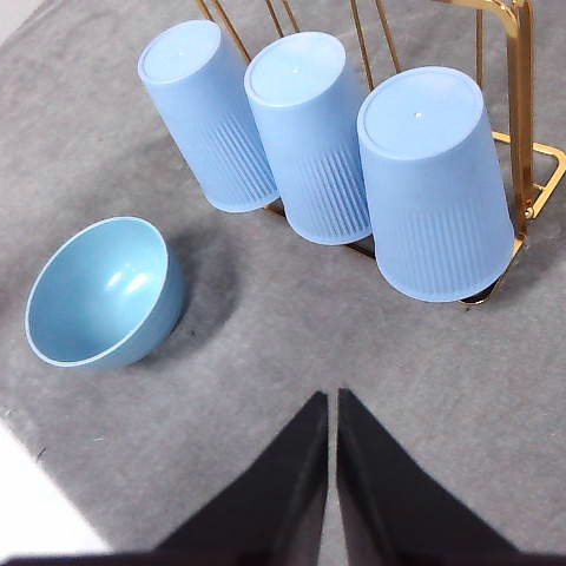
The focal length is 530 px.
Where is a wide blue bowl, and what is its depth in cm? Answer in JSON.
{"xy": [106, 297], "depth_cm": 43.3}
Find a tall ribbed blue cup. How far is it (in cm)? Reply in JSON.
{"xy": [191, 67], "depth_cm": 30.7}
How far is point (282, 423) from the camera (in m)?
0.348
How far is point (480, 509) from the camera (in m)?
0.286
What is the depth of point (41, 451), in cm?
40.5
